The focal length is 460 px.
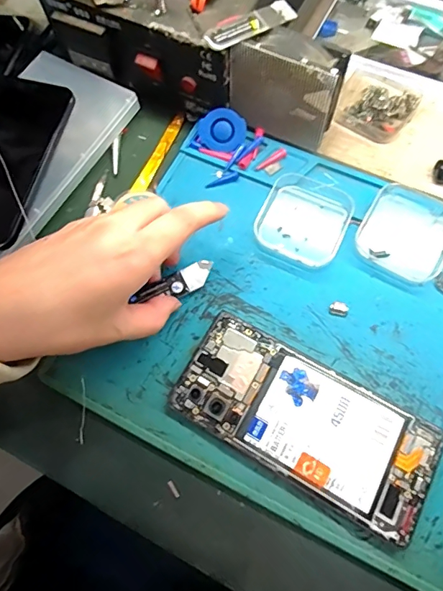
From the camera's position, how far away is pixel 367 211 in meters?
0.333

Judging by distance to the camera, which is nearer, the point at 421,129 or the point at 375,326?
the point at 375,326

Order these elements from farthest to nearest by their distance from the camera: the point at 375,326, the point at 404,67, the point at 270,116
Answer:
the point at 404,67, the point at 270,116, the point at 375,326

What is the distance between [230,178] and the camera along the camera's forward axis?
0.363m

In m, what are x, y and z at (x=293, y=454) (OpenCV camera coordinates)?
(0.044, 0.096, 0.290)

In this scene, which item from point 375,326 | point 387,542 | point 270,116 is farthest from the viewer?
point 270,116

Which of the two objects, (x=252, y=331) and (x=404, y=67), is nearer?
(x=252, y=331)

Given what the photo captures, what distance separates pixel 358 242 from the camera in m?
0.337

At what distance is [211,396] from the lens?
305mm

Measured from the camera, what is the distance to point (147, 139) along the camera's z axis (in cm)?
38.4

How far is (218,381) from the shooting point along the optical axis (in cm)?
30.8

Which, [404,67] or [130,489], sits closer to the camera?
[130,489]

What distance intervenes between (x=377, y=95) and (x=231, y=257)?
185 mm

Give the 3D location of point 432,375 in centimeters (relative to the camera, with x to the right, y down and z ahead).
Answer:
(13.9, 5.2, 30.7)

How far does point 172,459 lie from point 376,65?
1.170 ft

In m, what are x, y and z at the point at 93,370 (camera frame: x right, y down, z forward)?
(-0.087, 0.050, 0.318)

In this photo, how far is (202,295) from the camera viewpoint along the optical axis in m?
0.333

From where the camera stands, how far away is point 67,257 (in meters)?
0.249

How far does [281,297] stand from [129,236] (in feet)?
0.406

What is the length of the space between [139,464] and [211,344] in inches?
3.47

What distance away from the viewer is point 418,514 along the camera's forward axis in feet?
0.913

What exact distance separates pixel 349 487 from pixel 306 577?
5.6 centimetres

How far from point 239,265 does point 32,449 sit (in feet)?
0.612
